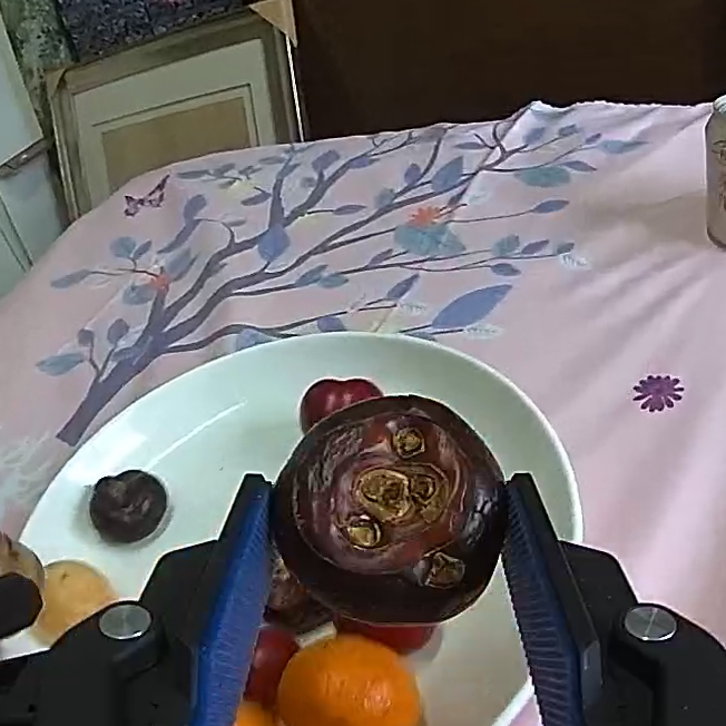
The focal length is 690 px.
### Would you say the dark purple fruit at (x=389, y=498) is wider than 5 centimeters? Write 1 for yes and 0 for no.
0

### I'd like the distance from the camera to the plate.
About 35.6 centimeters

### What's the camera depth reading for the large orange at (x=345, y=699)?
About 18.6 centimeters

